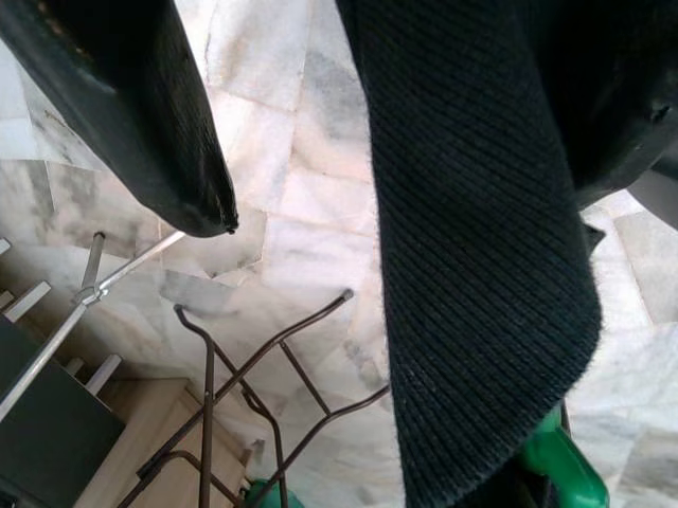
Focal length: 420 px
the surface at <339, 214> or the black fabric seen at <478, 212> farther away:
The surface at <339, 214>.
line length the surface at <238, 255> to the black fabric seen at <478, 212>:
1.05 m.
depth to the surface at <540, 166>:
0.07 m.
farther of the surface at <196, 279> and the surface at <448, 185>:
The surface at <196, 279>.
the surface at <642, 380> distance from viewpoint:
1.05 m.
